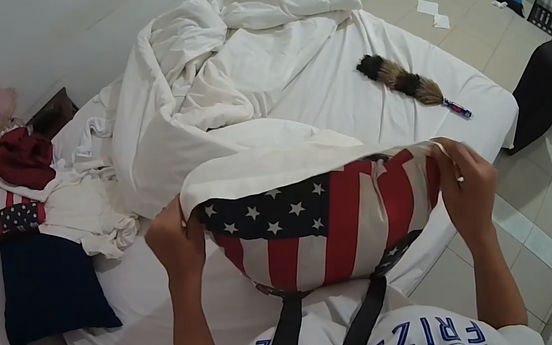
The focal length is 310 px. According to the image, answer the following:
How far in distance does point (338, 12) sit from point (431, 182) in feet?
3.54

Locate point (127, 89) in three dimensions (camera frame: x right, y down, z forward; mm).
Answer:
(-588, -306, 1059)

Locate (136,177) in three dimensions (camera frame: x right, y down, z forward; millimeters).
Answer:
(-446, 29, 905)

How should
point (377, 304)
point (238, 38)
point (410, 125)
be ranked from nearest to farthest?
point (377, 304), point (410, 125), point (238, 38)

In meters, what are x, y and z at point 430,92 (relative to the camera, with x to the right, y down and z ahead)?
(0.540, -0.265, 0.936)

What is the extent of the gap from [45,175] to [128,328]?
68.3 cm

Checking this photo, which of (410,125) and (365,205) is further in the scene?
(410,125)

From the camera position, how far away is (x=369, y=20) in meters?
1.19

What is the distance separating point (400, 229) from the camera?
37.7 centimetres

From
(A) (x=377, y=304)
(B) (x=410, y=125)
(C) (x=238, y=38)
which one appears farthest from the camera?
(C) (x=238, y=38)

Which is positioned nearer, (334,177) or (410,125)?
(334,177)

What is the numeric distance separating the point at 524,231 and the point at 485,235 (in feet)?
4.60

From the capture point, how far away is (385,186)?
365 millimetres

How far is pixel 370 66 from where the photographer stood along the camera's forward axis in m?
1.03

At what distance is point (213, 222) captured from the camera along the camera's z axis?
15.86 inches

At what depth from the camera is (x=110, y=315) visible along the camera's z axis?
2.661 ft

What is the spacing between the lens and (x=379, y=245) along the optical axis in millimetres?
382

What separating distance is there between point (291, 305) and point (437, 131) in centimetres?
81.6

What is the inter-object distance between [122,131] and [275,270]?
32.34 inches

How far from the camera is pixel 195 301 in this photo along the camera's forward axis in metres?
0.39

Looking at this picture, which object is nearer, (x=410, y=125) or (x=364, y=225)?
(x=364, y=225)

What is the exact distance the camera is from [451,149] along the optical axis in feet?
1.04

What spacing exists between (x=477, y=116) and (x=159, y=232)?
1.05 m
